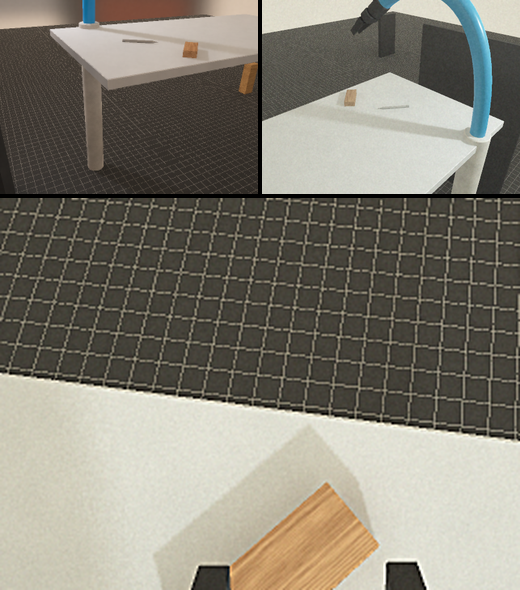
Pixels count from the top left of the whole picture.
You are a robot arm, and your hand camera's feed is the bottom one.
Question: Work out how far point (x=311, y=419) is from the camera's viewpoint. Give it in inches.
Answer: 17.1 inches

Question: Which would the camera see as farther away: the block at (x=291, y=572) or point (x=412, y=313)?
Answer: Point (x=412, y=313)

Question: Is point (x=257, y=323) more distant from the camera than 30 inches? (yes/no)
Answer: Yes

